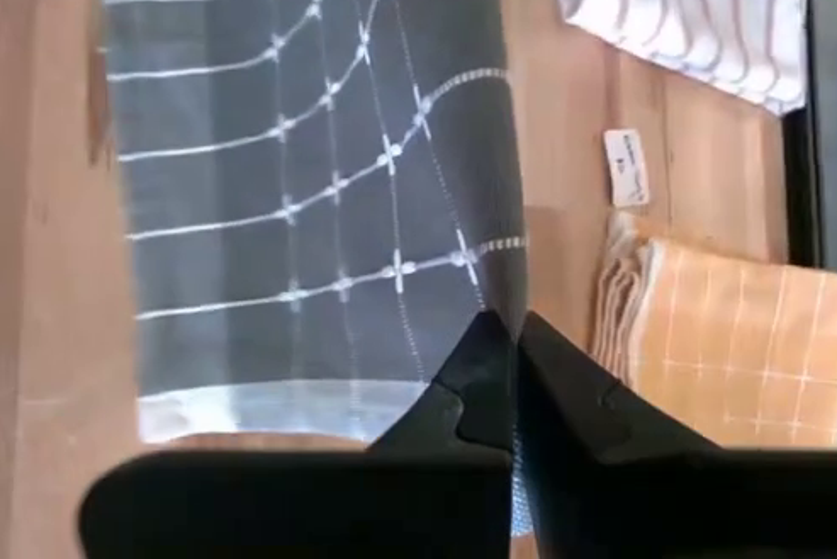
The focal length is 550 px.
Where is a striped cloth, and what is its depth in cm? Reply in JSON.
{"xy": [698, 7], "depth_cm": 37.5}
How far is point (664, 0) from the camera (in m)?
0.36
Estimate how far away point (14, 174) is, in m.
0.20
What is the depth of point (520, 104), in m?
0.32
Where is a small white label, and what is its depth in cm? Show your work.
Location: (622, 140)
Endpoints: (621, 130), (632, 206)
Apparent span = sqrt((632 - 621)^2 + (206 - 130)^2) = 77 px
Physical span ≈ 4.9 cm
Distance = focal length * physical span / apparent span = 550 * 4.9 / 77 = 35.0 cm
